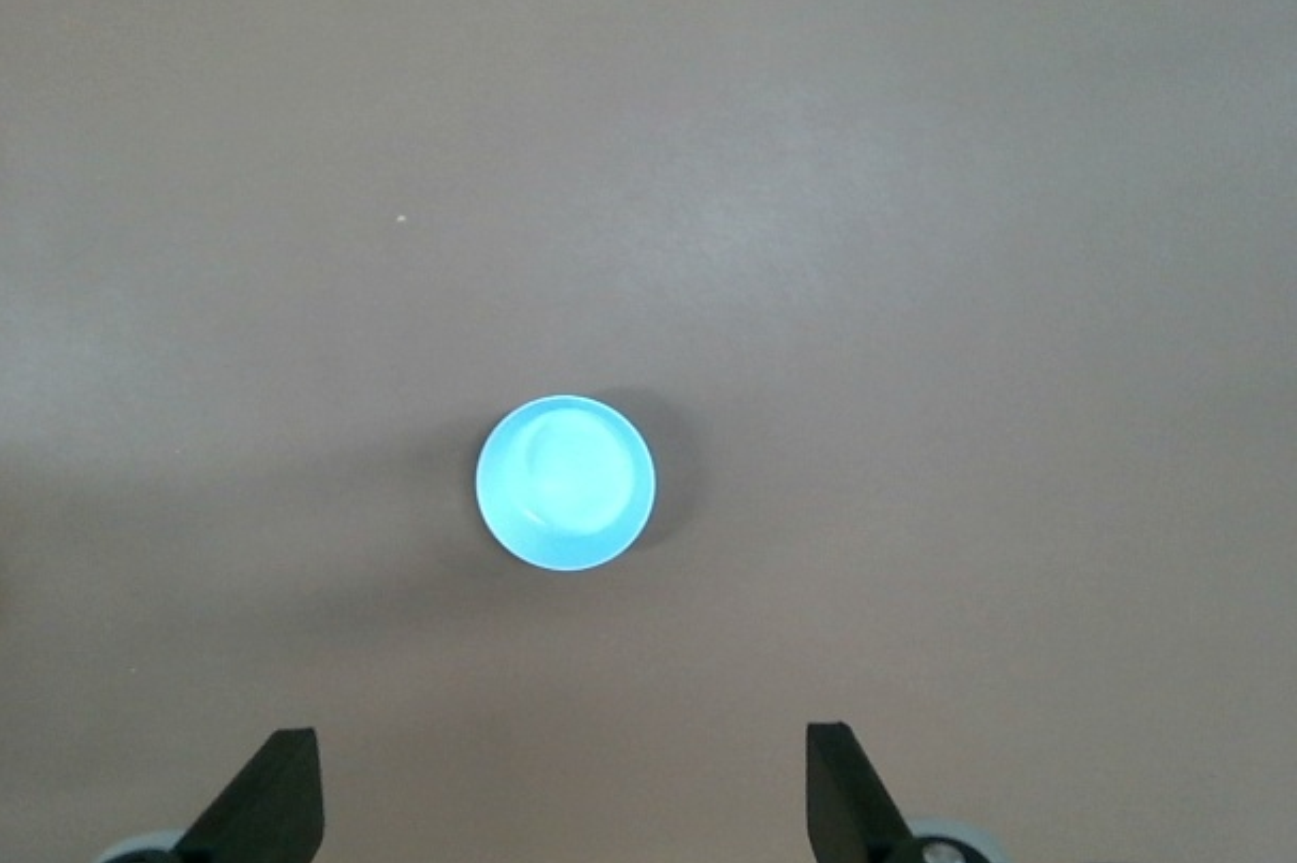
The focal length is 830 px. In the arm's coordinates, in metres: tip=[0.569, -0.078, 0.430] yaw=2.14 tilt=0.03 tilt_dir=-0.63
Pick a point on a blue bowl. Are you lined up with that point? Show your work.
Blue bowl: at (563, 473)
Where the gripper would land: (616, 446)
Error right in the picture ≈ -0.038 m
Error up in the picture ≈ -0.019 m
Picture right, in the arm's axes = (cos(yaw), sin(yaw)) = (cos(2.14), sin(2.14)) = (-0.539, 0.842)
Picture up, in the arm's axes = (-sin(yaw), cos(yaw)) = (-0.842, -0.539)
Move = error right · picture right + error up · picture up = -0.038 · (-0.539, 0.842) + (-0.019) · (-0.842, -0.539) = (0.036, -0.022) m
New position = tip + move = (0.569, -0.078) + (0.036, -0.022) = (0.605, -0.100) m
Length of the move = √(0.036² + (-0.022)²) = 0.042 m
Lined up (within 0.02 m)? 0.042 ≥ 0.02, so no
